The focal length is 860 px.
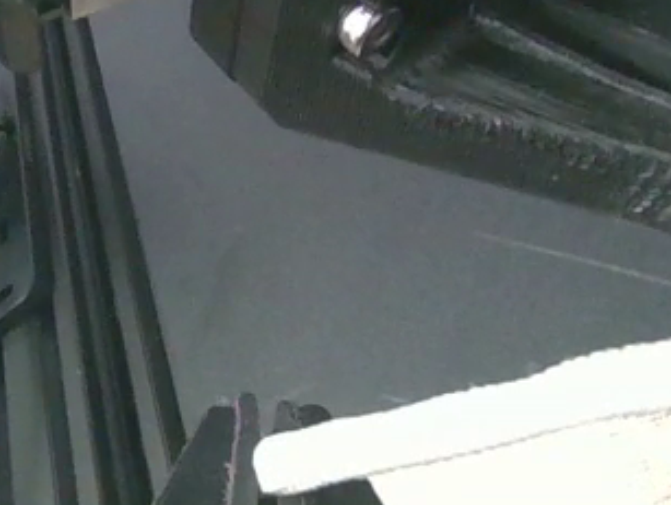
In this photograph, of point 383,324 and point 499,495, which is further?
point 383,324

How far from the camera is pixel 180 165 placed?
0.341 m

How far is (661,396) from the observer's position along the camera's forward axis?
76mm

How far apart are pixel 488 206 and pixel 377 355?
5.4cm

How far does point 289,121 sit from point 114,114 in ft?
0.988

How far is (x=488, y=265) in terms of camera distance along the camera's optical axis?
9.84 inches

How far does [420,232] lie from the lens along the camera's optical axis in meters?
0.267

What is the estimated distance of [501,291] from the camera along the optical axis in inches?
9.63

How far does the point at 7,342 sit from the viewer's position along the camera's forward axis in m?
0.346

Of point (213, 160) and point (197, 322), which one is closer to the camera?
point (197, 322)

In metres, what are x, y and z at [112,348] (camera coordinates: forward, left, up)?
(0.313, 0.082, -0.035)

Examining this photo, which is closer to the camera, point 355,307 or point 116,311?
point 355,307

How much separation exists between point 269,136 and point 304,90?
0.227m

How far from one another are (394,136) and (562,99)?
0.018m

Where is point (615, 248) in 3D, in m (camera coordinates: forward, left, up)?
(0.233, -0.072, 0.002)

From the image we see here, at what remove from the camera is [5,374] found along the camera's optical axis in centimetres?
33.8

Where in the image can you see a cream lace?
(536, 423)

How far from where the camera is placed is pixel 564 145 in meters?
0.084
